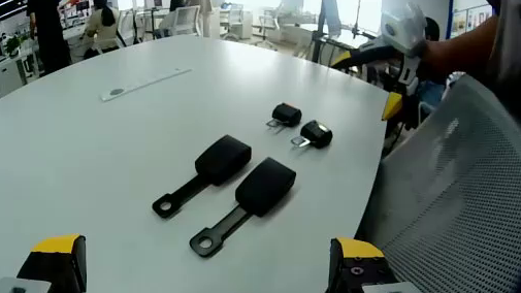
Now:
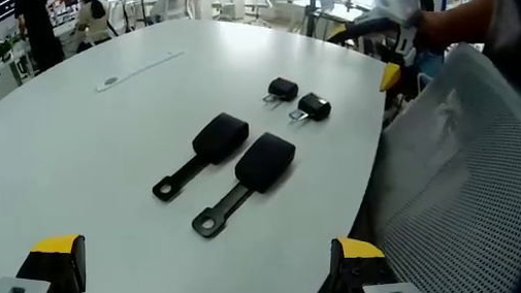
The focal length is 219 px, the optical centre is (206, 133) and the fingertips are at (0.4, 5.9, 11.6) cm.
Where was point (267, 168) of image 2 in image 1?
[266, 193]
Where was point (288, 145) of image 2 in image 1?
[289, 172]
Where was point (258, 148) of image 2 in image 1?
[259, 172]
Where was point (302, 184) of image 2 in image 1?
[301, 209]
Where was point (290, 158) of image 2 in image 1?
[290, 184]
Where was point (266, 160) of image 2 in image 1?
[266, 185]
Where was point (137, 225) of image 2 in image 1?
[135, 239]
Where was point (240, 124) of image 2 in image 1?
[244, 147]
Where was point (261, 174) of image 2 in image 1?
[260, 199]
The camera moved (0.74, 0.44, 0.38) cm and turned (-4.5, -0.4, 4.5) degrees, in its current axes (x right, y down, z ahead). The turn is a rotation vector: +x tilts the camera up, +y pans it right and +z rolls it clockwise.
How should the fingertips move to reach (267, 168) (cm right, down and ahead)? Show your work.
Match in image 1: (266, 193)
Lens distortion: small
Corrected for the turn = (266, 193) rotated by (4.5, 0.4, -4.5) degrees = (270, 170)
Disparity in x = 270 − 267 = 3 px, too small to triangulate
Depth ≈ 23.5 cm
Right of the camera ≈ 6.8 cm
Down from the camera ≈ 3.9 cm
From the fingertips = (right, down, depth) − fingertips = (6.8, 3.9, 23.5) − (0.4, 5.9, 11.6) = (6.4, -2.0, 11.9) cm
Is that point where the fingertips would close? no
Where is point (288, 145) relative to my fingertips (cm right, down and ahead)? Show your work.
Match in image 1: (289, 172)
Lens distortion: small
Corrected for the turn = (289, 172) rotated by (4.5, 0.4, -4.5) degrees = (292, 148)
Disparity in x = 292 − 288 = 4 px, too small to triangulate
Depth ≈ 25.2 cm
Right of the camera ≈ 9.9 cm
Down from the camera ≈ 1.5 cm
From the fingertips = (right, down, depth) − fingertips = (9.9, 1.5, 25.2) − (0.4, 5.9, 11.6) = (9.5, -4.4, 13.6) cm
Is that point where the fingertips would close? no
